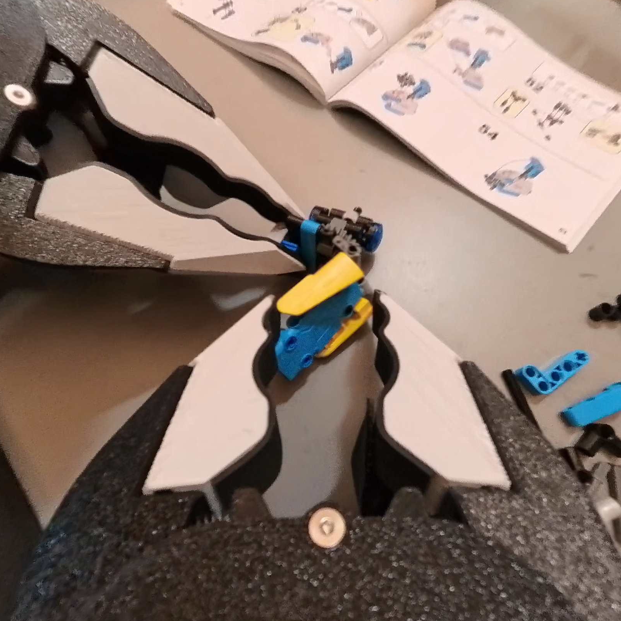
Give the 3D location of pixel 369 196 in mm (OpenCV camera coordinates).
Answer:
(38, -70, 197)

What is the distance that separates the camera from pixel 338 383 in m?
0.157

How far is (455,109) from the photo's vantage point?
204 mm

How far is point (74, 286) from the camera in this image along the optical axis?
0.197 m

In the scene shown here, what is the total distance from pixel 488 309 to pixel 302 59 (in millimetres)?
202

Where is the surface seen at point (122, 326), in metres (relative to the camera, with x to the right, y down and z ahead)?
(-0.105, 0.010, 0.183)

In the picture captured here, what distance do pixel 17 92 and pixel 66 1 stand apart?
0.040 m

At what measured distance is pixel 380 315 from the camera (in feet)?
0.392

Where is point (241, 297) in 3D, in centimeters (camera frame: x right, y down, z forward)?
(-3.8, -0.6, 18.1)

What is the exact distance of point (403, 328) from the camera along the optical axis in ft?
0.346

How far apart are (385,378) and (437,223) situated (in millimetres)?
120

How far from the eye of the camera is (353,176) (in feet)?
0.671

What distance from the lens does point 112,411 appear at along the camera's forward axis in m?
0.165

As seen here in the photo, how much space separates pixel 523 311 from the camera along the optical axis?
0.158 m

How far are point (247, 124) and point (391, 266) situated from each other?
148 mm

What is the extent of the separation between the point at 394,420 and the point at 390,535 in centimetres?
2.8

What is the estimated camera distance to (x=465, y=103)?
205mm
